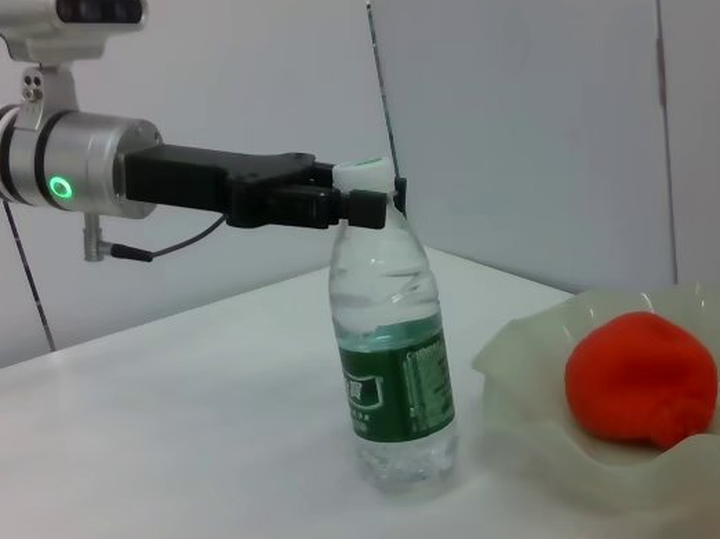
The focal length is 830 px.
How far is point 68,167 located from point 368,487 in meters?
0.243

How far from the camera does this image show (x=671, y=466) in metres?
0.368

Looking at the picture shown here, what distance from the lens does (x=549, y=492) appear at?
0.447 metres

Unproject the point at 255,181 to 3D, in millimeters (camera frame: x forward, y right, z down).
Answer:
(418, -52, -44)

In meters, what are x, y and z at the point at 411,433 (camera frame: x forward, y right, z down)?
(0.468, 0.029, 0.093)

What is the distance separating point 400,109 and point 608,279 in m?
0.323

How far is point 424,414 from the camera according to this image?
18.32 inches

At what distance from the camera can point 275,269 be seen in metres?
0.922

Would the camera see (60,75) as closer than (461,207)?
Yes

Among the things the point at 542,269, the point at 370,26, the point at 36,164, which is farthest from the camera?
the point at 370,26

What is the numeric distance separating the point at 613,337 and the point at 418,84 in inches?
17.91

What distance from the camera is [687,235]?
0.598 m

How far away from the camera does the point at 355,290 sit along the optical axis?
453 millimetres

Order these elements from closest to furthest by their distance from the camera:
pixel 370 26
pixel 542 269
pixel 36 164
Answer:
pixel 36 164, pixel 542 269, pixel 370 26

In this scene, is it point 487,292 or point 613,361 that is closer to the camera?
point 613,361

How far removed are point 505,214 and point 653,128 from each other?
0.210 metres

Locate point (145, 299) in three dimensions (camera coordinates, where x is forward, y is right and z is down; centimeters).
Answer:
(87.1, -22.0, 3.1)

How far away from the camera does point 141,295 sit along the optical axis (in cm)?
86.8

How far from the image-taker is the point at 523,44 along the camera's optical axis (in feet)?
2.275

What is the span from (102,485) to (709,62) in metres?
0.479

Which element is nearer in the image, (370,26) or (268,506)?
(268,506)

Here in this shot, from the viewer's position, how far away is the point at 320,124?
0.905m

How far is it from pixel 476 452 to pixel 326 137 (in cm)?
49.3
